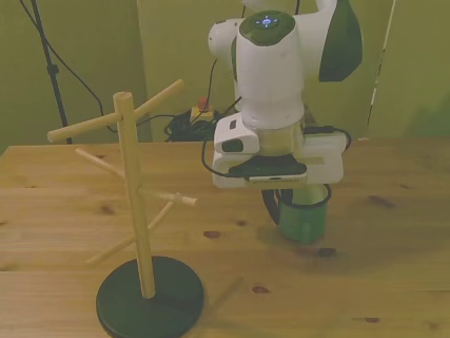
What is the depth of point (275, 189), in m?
0.659
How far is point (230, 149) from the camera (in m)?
0.594
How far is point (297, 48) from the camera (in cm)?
49.8
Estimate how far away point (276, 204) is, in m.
0.679
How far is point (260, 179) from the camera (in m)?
0.640
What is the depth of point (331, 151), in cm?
59.0
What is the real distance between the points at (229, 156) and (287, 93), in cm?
13.5
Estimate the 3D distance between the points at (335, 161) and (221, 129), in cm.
17.1
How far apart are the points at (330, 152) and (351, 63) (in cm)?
12.4
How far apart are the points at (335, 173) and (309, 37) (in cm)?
20.0
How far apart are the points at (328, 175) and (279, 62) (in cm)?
20.9
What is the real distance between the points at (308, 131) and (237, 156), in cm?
10.6
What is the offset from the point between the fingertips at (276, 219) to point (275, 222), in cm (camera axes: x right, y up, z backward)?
-0.4, -0.4, 1.0
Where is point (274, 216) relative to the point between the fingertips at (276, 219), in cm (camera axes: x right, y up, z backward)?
-0.8, 0.8, 2.0
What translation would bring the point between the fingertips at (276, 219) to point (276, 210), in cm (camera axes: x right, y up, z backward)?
-0.6, 1.7, 2.8
